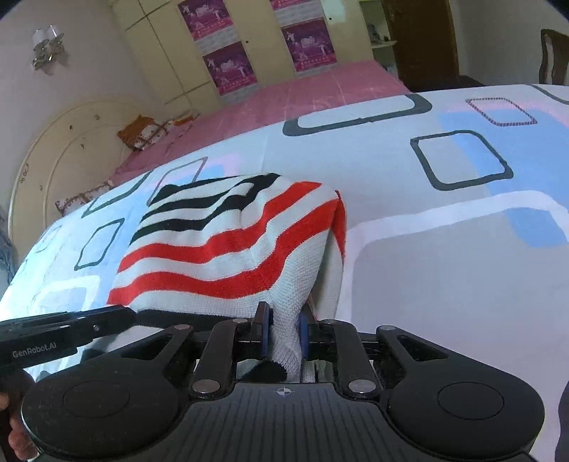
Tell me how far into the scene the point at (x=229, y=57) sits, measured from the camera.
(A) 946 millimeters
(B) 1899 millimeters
B
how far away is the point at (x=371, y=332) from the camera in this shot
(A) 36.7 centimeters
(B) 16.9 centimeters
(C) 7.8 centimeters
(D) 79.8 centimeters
B
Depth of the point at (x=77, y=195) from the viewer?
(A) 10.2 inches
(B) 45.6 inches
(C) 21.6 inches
B
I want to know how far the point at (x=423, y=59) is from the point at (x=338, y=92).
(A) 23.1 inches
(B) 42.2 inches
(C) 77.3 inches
C
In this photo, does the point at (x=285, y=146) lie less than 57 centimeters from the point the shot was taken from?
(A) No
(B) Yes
B
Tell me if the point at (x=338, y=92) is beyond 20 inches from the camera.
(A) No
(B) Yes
B
